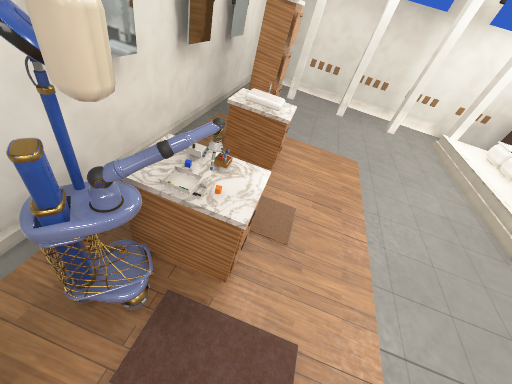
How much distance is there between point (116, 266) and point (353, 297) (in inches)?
80.58

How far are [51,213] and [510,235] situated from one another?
5.189 metres

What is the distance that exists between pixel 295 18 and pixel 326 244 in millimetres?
3663

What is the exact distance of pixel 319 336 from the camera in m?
1.857

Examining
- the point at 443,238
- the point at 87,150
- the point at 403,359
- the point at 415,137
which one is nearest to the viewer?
the point at 403,359

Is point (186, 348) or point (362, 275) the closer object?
point (186, 348)

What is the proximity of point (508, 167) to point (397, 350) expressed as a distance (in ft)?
16.407

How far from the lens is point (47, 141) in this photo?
187.9 cm

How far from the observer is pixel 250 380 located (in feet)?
4.999

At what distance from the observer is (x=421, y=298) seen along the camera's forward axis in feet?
7.825

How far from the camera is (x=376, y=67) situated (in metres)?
6.254

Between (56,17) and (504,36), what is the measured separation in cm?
834.3

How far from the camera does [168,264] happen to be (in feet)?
6.603

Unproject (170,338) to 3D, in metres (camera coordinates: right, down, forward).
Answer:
(-0.589, 1.010, 1.594)

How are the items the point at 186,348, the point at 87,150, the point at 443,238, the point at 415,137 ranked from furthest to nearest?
the point at 415,137, the point at 443,238, the point at 87,150, the point at 186,348

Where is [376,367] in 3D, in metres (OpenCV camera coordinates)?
(0.930, 1.354, 1.784)

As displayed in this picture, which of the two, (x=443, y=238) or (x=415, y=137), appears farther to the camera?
(x=415, y=137)

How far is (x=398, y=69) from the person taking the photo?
6144mm

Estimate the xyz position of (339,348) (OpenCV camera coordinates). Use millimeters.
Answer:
(659, 1235, 1825)

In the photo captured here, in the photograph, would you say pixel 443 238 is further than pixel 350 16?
No

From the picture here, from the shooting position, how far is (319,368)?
169.1 cm

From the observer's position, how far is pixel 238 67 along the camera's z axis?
5.535 metres

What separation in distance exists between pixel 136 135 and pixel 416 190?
454.7cm
